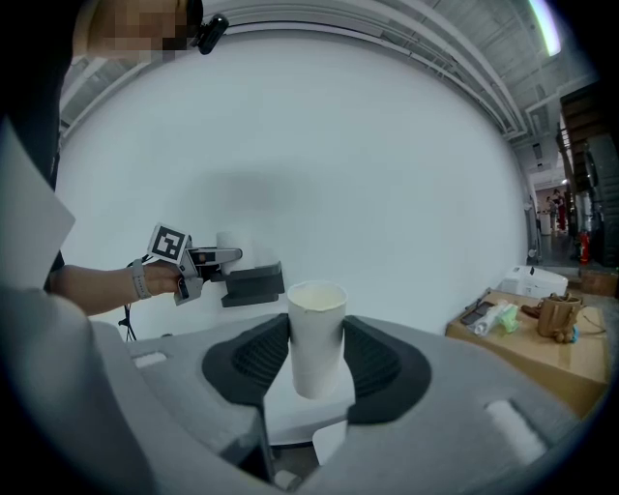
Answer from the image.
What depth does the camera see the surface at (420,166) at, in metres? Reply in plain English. The range from the camera to the surface at (420,166) is 0.490 metres.
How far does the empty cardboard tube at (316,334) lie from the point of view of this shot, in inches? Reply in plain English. The depth of the empty cardboard tube at (316,334) is 3.8 inches.
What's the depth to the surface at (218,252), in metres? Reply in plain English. In this image, the depth of the surface at (218,252) is roughly 0.286 metres.
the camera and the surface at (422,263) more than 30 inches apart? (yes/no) no
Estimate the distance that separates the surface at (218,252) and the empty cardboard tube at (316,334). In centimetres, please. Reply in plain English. The surface at (218,252) and the empty cardboard tube at (316,334) sit about 28.3 centimetres from each other.
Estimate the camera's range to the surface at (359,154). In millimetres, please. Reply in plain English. The camera sees the surface at (359,154) at a depth of 446 millimetres.
